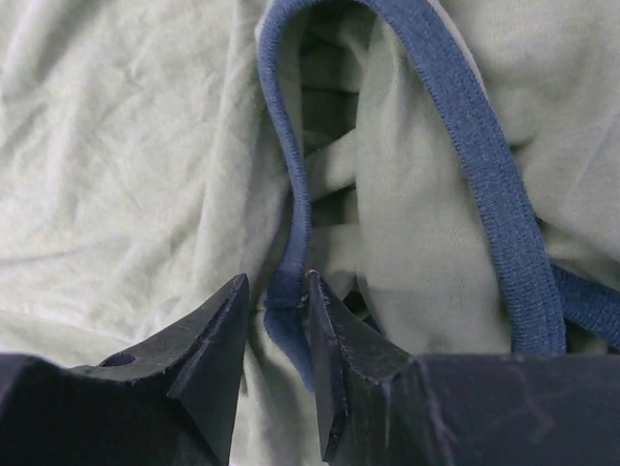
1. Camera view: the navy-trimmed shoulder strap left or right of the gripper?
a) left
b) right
b) right
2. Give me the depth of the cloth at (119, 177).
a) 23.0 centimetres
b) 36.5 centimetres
a) 23.0 centimetres
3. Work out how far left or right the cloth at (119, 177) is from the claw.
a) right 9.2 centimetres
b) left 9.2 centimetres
b) left 9.2 centimetres
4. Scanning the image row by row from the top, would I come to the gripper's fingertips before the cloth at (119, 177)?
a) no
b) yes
a) no
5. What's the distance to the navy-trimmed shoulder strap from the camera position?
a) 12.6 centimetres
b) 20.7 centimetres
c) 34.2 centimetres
a) 12.6 centimetres
